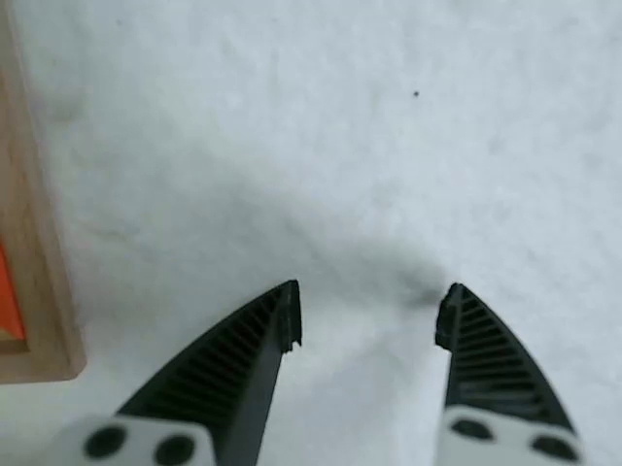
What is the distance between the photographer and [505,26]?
0.110 m

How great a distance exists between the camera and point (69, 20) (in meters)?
0.103

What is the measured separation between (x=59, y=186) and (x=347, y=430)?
11.1cm

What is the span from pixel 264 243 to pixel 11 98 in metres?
0.068

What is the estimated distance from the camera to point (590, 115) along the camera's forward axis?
4.64 inches

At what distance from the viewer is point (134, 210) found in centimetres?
11.8

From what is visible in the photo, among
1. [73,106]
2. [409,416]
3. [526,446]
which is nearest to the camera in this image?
[526,446]

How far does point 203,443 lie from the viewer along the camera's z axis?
0.070 metres

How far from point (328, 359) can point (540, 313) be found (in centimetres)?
6.7

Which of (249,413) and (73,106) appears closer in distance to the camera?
(249,413)

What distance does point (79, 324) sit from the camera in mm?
126

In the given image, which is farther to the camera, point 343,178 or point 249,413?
point 343,178

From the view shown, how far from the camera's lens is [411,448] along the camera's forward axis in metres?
0.146

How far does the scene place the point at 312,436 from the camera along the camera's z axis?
0.466 ft

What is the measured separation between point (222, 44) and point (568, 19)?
0.087m

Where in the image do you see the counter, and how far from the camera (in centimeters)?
(390,147), 11.7 centimeters

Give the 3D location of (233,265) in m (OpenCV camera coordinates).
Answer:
(-0.025, 0.009, 0.124)

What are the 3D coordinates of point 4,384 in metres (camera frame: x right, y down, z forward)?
(-0.094, 0.045, 0.130)
